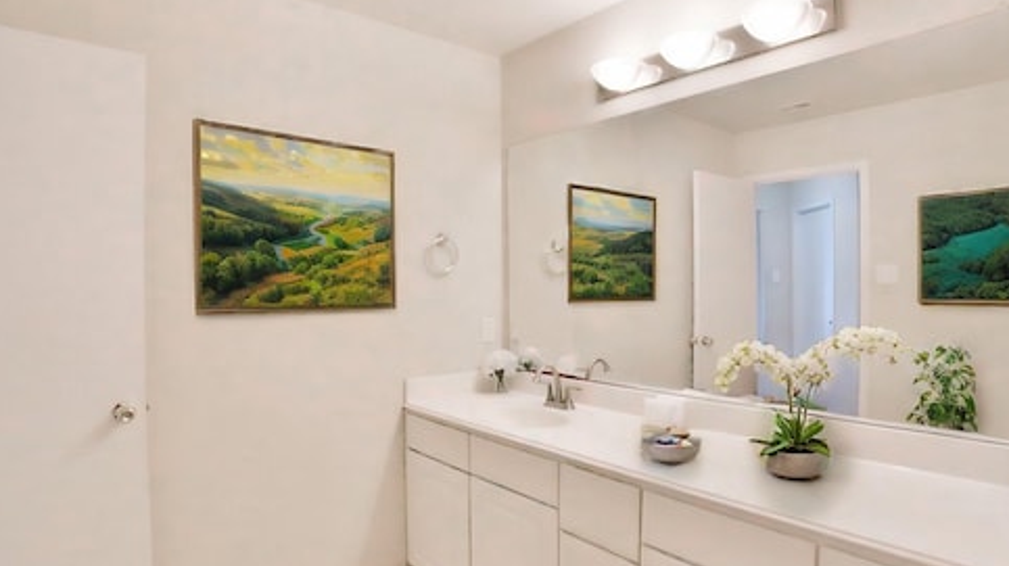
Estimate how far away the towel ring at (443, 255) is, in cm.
273.6
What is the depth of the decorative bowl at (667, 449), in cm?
173.5
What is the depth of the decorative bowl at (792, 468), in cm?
158.8
